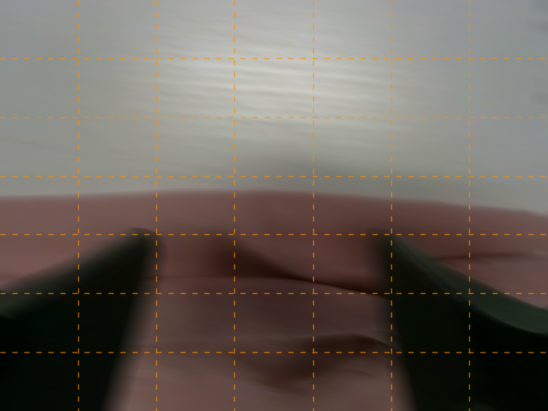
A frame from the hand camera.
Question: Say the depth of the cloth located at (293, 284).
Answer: 19.8 cm

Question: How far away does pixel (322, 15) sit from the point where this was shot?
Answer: 18.8 cm

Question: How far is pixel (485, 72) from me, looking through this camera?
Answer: 18.7 cm

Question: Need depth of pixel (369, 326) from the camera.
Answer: 19.2 cm

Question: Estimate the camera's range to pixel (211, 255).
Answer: 20.3 cm

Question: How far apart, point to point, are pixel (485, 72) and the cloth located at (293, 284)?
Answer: 13.4 cm

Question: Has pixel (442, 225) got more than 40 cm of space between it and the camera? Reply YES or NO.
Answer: NO

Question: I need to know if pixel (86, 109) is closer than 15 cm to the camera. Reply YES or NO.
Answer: NO

